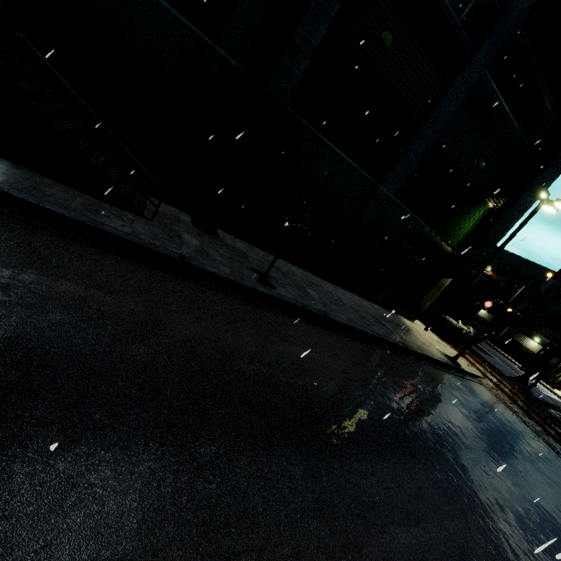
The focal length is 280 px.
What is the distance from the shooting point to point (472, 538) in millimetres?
4824

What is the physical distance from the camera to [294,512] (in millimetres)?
3441

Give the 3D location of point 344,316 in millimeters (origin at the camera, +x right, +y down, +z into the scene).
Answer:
(2436, 1361, 10750)

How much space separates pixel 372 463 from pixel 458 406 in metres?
7.37

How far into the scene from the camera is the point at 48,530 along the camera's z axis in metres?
2.20

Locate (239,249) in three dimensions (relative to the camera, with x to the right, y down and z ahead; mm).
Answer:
(-1506, -1150, 10367)

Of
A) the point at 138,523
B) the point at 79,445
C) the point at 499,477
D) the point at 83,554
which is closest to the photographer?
the point at 83,554

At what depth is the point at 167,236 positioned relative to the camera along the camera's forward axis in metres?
7.65

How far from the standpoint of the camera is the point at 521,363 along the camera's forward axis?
40.0 meters

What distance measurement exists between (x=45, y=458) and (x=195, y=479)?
146cm

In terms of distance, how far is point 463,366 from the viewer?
15.5 metres

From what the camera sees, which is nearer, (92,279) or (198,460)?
(198,460)

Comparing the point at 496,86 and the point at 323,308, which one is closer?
the point at 323,308

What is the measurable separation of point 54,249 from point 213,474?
465 centimetres

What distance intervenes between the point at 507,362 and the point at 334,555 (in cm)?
4310

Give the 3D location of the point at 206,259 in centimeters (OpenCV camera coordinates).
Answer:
(-205, -57, 778)

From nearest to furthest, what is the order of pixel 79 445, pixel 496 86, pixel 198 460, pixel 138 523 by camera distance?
pixel 138 523
pixel 79 445
pixel 198 460
pixel 496 86

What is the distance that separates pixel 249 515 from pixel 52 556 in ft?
5.87

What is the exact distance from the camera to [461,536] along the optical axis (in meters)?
4.73

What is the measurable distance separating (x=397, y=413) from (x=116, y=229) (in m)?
8.10

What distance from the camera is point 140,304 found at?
5074 millimetres

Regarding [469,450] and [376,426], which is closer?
[376,426]

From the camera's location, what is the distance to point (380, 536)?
12.6 feet
